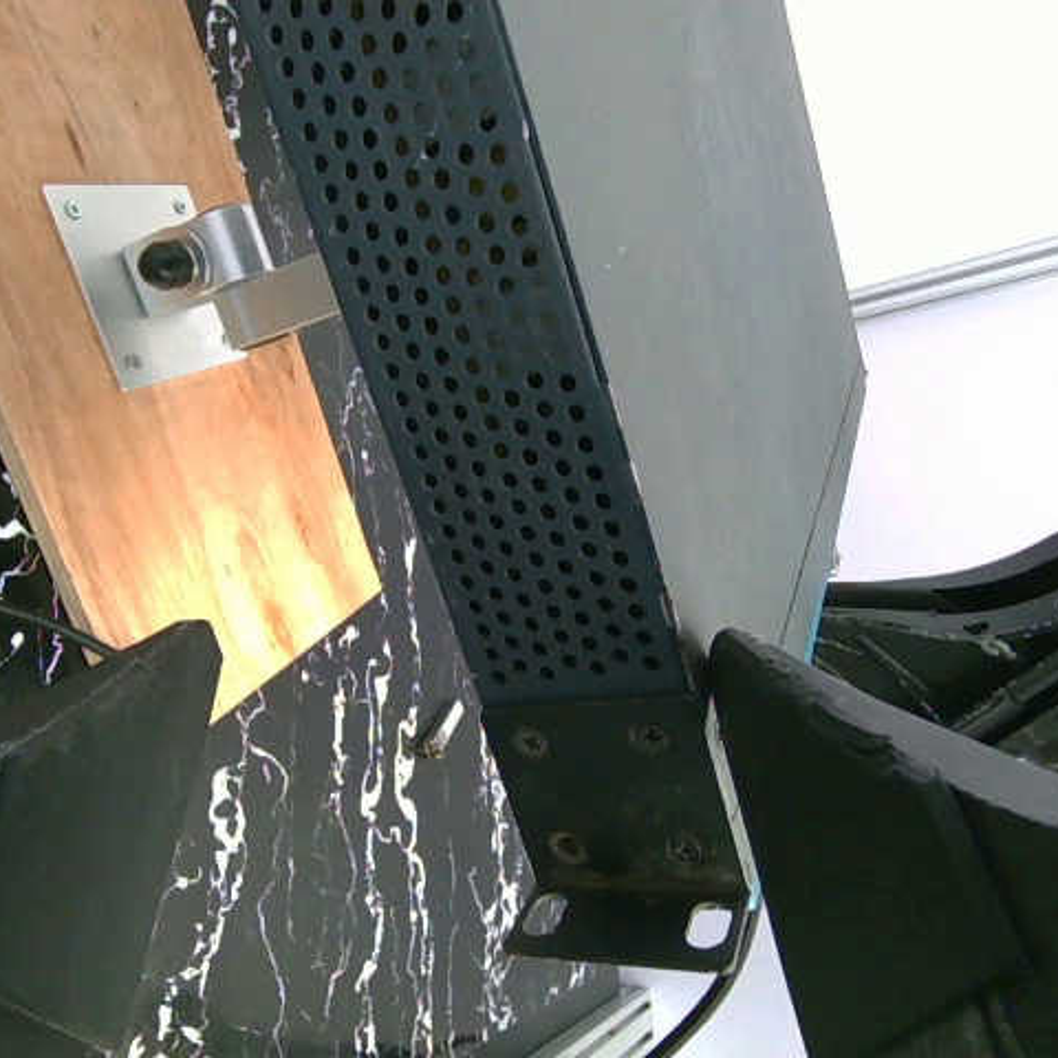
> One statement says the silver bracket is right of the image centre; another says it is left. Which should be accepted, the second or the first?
the second
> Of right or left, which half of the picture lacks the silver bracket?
right
